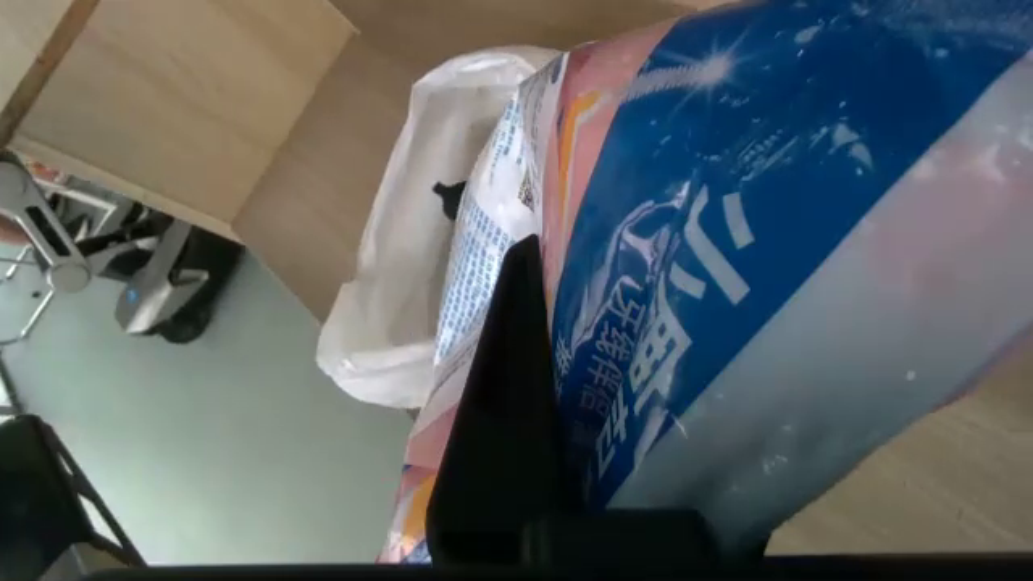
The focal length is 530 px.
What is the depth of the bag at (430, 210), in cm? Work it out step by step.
Physical size ≈ 31.5 cm
Edge pixels: (361, 400), (490, 50)
Size in pixels = √((490 - 361)² + (400 - 50)²) = 373 px
Depth = focal length · physical size / size in pixels = 530 · 31.5 / 373 = 44.8 cm
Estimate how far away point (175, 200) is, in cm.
67.6
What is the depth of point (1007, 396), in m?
0.318
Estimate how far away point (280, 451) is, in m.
1.592
